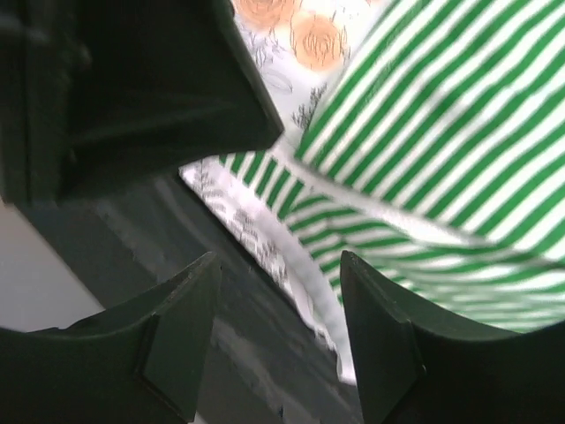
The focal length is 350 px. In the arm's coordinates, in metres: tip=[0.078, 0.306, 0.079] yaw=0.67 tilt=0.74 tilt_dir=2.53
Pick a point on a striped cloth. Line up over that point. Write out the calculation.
Striped cloth: at (440, 125)
Where the gripper would land: (298, 239)
Gap right in the picture ≈ 0.065 m
Gap up in the picture ≈ 0.057 m
Picture right, in the arm's axes = (cos(yaw), sin(yaw)) = (cos(0.67), sin(0.67)) = (0.784, 0.621)
Picture up, in the arm's axes = (-sin(yaw), cos(yaw)) = (-0.621, 0.784)
Move = gap right × picture right + gap up × picture up = 0.065 × (0.784, 0.621) + 0.057 × (-0.621, 0.784) = (0.016, 0.085) m
New position = tip + move = (0.078, 0.306) + (0.016, 0.085) = (0.094, 0.391) m
Length of the move = √(0.016² + 0.085²) = 0.086 m
Already lined up (within 0.02 m)? 0.086 ≥ 0.02, so no
